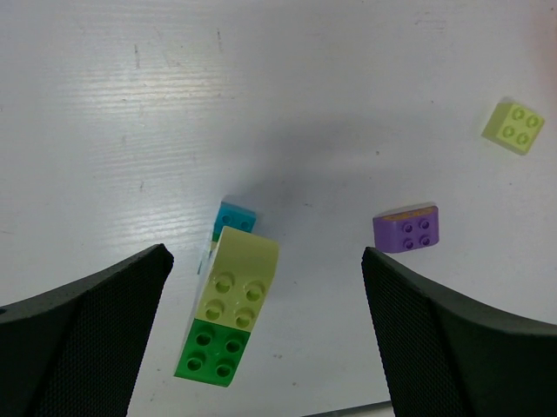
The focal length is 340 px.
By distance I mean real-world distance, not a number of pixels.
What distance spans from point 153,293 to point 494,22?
0.334 meters

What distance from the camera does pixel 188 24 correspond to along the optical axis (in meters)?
0.254

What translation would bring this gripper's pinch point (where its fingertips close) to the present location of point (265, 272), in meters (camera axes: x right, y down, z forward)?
(0.000, 0.014, 0.026)

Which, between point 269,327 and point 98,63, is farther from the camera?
point 269,327

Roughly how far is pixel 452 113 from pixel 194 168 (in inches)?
9.02

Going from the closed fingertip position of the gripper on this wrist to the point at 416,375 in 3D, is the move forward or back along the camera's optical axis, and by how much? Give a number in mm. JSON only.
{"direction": "back", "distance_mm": 55}

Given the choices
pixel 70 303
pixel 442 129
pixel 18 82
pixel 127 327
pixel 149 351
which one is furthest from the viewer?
pixel 149 351

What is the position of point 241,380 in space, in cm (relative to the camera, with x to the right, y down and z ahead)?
(-3.7, 17.4, 34.6)

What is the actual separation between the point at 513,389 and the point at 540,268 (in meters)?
0.377

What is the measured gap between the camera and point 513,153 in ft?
1.037

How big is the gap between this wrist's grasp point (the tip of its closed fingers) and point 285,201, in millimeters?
154

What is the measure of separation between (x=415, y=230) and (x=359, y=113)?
0.117 metres

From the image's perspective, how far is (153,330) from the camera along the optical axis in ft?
1.042

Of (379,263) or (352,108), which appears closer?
(379,263)

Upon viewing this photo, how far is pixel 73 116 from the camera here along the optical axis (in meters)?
0.261

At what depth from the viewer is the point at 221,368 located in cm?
18.4

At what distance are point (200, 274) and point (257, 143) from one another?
0.128m

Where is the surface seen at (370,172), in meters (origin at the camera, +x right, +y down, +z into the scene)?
(0.083, -0.034, 0.303)

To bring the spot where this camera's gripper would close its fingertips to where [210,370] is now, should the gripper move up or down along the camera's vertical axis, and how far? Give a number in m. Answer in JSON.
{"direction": "down", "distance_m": 0.069}

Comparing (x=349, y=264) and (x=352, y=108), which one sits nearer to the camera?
(x=352, y=108)

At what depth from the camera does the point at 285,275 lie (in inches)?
12.58

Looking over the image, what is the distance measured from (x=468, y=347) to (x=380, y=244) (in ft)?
0.826

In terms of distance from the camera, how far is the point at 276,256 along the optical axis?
181mm

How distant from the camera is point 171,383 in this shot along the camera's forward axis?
33.6 cm

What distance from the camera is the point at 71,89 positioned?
0.839ft

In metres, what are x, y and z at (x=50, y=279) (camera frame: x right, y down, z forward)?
(-0.197, 0.060, 0.293)

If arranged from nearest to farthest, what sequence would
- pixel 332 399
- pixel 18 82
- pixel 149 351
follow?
pixel 18 82
pixel 149 351
pixel 332 399
